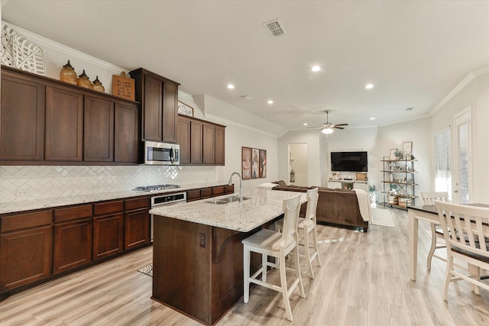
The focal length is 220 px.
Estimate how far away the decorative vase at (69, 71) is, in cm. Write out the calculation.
Edges: (68, 60), (68, 83)
Actual span ≈ 30.8 cm
Span in pixels = 83 − 60 = 23 px
Depth = focal length × actual span ÷ span in pixels = 220 × 30.8 ÷ 23 = 294.6 cm
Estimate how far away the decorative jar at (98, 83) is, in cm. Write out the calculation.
Edges: (95, 76), (104, 91)
Actual span ≈ 26.0 cm
Span in pixels = √((104 − 95)² + (91 − 76)²) = 17 px
Depth = focal length × actual span ÷ span in pixels = 220 × 26.0 ÷ 17 = 336.5 cm
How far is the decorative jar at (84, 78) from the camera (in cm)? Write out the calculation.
Edges: (84, 70), (84, 87)
Actual span ≈ 24.6 cm
Span in pixels = 87 − 70 = 17 px
Depth = focal length × actual span ÷ span in pixels = 220 × 24.6 ÷ 17 = 318.4 cm
